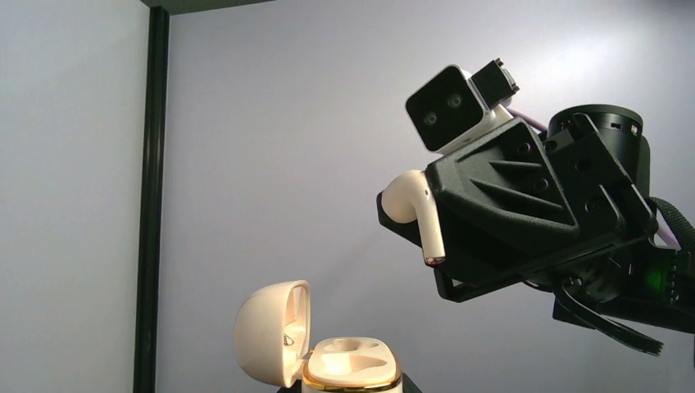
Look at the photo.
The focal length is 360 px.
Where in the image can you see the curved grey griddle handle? Not in view.
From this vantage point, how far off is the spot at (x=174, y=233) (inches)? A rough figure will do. 29
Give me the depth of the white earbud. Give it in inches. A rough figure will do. 4
